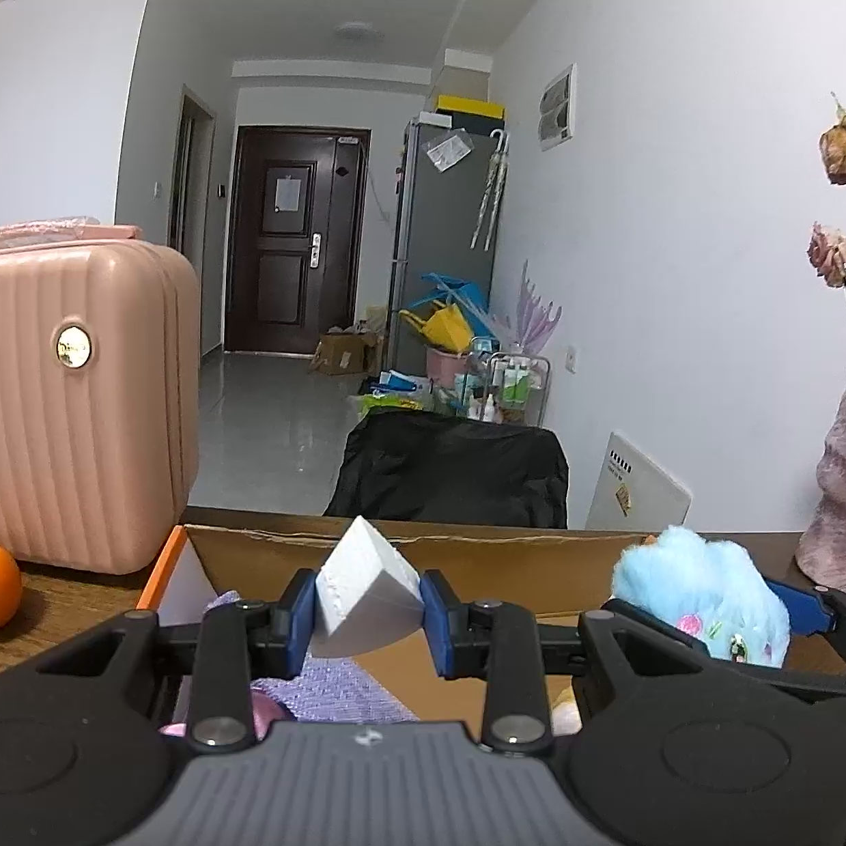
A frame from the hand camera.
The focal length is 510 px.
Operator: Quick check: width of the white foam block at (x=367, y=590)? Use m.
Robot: 0.028 meters
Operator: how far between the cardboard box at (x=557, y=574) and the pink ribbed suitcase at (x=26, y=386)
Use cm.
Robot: 37.4 centimeters
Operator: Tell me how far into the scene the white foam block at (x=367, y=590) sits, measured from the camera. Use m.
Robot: 0.124 meters
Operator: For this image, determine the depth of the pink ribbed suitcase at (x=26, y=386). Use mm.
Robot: 265 millimeters
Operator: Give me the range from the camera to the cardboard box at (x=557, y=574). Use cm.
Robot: 33.3 centimeters
